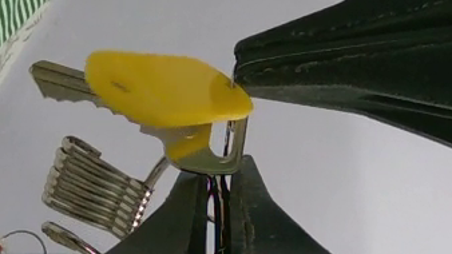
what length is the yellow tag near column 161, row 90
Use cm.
about 3.9 centimeters
